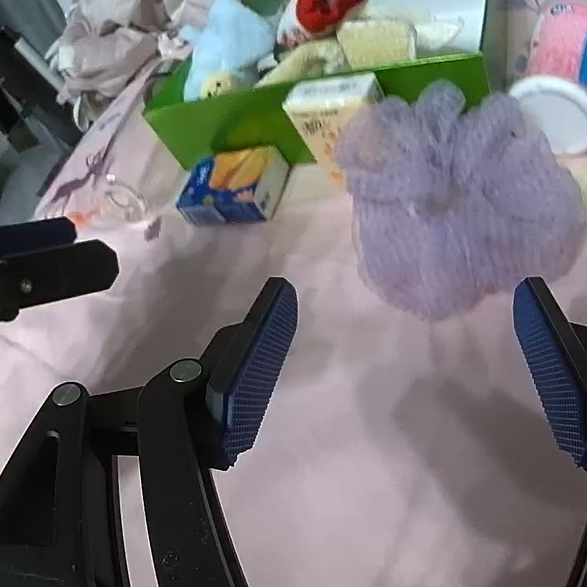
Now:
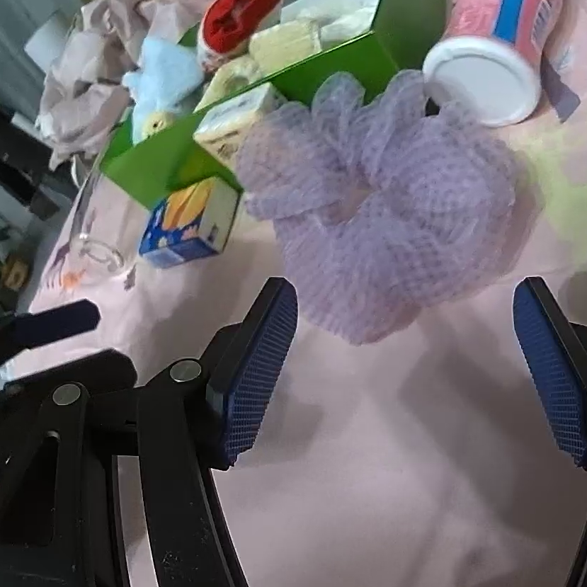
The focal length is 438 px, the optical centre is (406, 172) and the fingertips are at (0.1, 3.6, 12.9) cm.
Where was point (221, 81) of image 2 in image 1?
[302, 59]
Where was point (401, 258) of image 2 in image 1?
[496, 250]
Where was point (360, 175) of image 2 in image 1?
[451, 175]
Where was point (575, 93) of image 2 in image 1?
out of view
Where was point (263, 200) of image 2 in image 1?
[367, 179]
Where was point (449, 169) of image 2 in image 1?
[538, 184]
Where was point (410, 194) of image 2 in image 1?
[499, 199]
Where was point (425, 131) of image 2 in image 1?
[513, 149]
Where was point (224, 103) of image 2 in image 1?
[318, 82]
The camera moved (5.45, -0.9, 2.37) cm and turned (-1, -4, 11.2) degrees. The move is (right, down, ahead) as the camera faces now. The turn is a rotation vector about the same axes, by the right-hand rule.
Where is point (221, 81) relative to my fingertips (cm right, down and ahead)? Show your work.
Same point in image 1: (302, 59)
Lens distortion: too large to triangulate
Depth by eye: about 26.2 cm
Right of the camera: about -12.0 cm
Down from the camera: about -5.9 cm
Offset = (right, down, depth) - fingertips = (-12.0, -5.9, 26.2) - (0.1, 3.6, 12.9) = (-12.1, -9.5, 13.3) cm
Between the fingers? no
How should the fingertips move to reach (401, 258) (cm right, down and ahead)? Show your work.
Same point in image 1: (496, 250)
Lens distortion: small
Without the rotation = (496, 250) rotated by (1, 4, -11.2) degrees = (541, 221)
Disparity in x = 541 - 401 = 140 px
Pixels from centre = 541 - 406 = 135 px
Depth = (focal length * move right - pixels from centre * move ahead) / disparity = (438 * 5.45 - 135 * 2.37) / 140 = (2387.1 - 319.95) / 140 = 2067.15 / 140 = 14.8 cm
Right of the camera = (x - centre x) * depth / focal length = (401 - 406) * 14.8 / 438 = -0.2 cm
Down from the camera = (y - centre y) * depth / focal length = (258 - 172) * 14.8 / 438 = 2.9 cm
Offset = (right, down, depth) - fingertips = (-0.2, 2.9, 14.8) - (0.1, 3.6, 12.9) = (-0.3, -0.7, 1.9) cm
Between the fingers? no
